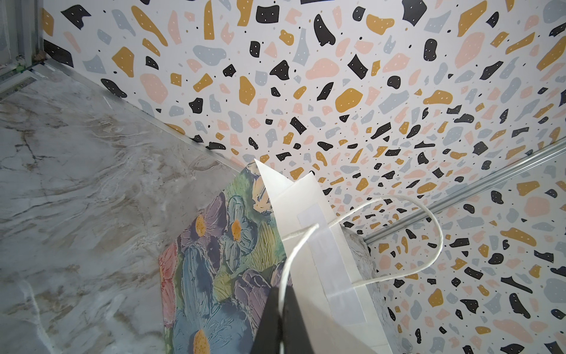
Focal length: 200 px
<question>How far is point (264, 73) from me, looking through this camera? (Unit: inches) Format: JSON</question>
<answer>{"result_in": 16.6}</answer>
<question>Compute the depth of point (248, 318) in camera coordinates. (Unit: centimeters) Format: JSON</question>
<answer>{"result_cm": 15.3}</answer>
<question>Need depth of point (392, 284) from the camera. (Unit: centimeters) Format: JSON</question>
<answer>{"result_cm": 81.6}</answer>
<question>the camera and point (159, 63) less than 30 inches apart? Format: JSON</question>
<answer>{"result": true}</answer>
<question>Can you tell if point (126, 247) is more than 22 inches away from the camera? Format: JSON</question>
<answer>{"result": false}</answer>
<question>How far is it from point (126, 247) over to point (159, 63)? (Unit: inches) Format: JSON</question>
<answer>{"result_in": 13.3}</answer>
